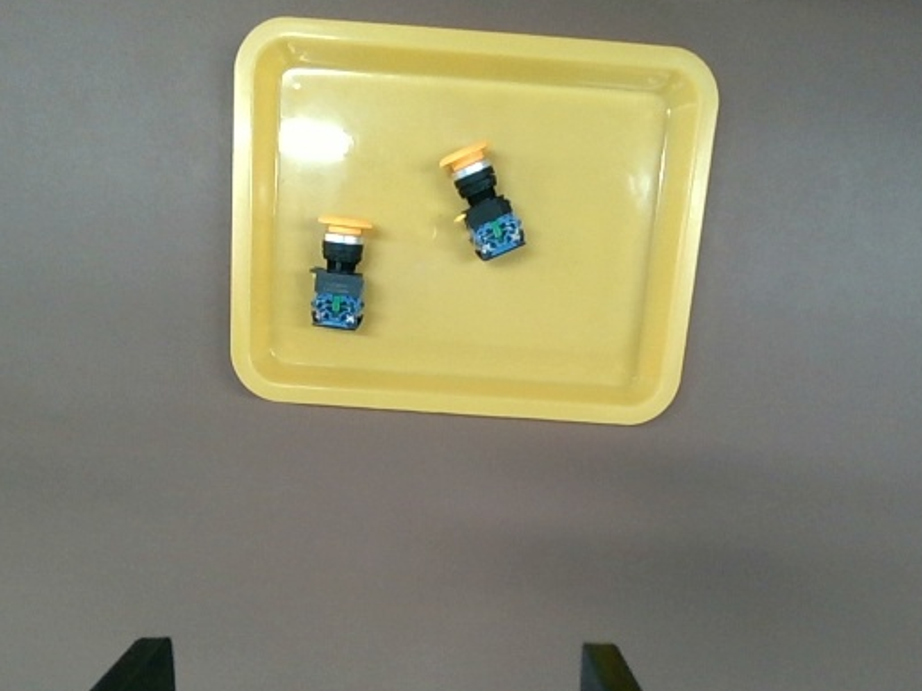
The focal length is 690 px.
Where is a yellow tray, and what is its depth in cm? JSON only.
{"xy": [565, 331], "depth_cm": 53.3}
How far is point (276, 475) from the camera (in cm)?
55.5
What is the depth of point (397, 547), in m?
0.566
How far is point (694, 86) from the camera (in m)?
0.475
